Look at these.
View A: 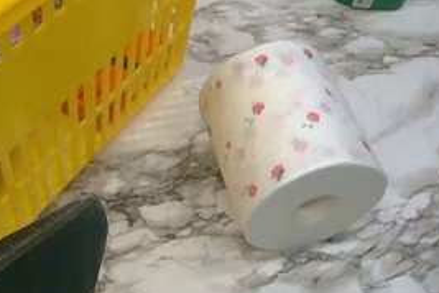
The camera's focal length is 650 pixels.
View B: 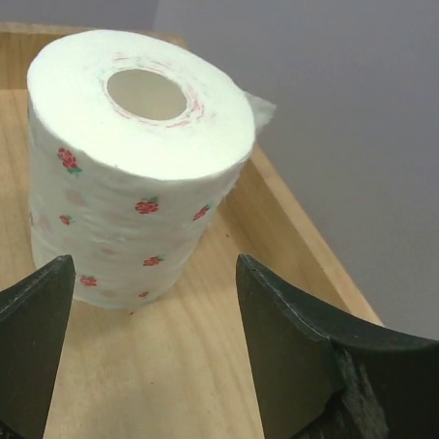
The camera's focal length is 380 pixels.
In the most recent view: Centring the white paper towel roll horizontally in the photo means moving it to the right.
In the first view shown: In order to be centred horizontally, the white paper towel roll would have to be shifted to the left.
